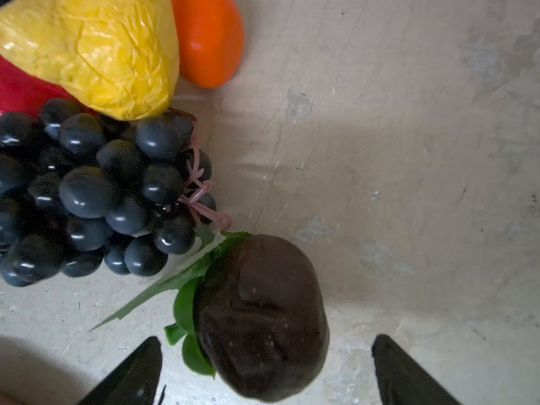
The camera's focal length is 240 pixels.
[request] As the gripper's camera sees it, which way, up or down, to aim at the orange?
A) down
B) up
[reply] B) up
[request] What is the forward (approach-axis) distance from the jaw tips to the orange?
A) 77 mm
B) 167 mm
[reply] A) 77 mm
[request] left/right distance from the fingertips to the orange
A) left 27 mm
B) right 27 mm
[reply] A) left 27 mm
